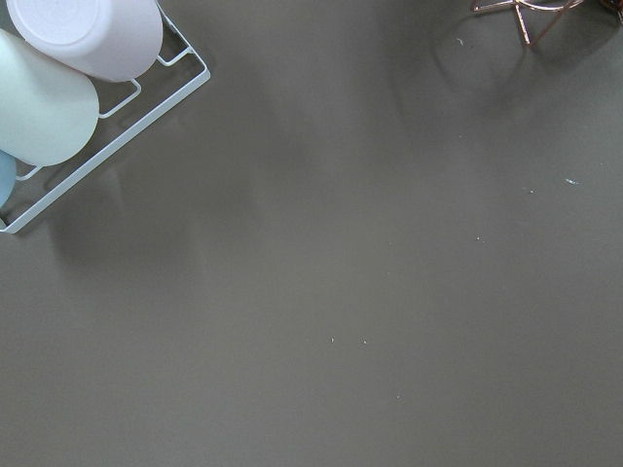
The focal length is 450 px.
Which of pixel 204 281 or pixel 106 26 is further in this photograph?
pixel 204 281

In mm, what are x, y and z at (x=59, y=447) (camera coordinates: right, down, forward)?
(-211, 177, 377)

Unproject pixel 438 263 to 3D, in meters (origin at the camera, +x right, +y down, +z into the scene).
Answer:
(0.108, 0.023, 0.385)

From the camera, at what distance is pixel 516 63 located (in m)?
0.403

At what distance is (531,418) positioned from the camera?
1.212ft

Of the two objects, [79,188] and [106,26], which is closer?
[106,26]

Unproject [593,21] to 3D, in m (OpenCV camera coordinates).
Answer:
(0.253, -0.193, 0.405)

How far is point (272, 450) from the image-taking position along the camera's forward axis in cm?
37.2

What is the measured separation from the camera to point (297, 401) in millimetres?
376

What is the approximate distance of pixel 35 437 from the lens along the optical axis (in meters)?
0.379

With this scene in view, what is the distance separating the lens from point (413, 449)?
0.369m

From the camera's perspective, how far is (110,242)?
395 millimetres

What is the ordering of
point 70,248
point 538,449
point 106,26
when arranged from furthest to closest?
point 70,248
point 538,449
point 106,26

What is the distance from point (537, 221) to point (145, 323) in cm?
34.6

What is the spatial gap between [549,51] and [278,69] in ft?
0.796

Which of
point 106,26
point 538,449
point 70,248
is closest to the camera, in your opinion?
point 106,26

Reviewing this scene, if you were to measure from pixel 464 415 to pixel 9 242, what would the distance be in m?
0.418

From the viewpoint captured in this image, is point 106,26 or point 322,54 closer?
point 106,26

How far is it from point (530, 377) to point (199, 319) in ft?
0.919

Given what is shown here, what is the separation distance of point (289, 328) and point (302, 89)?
211 mm

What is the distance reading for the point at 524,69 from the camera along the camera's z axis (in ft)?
1.318

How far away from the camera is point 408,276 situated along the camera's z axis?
15.15 inches

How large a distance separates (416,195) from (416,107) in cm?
7.9
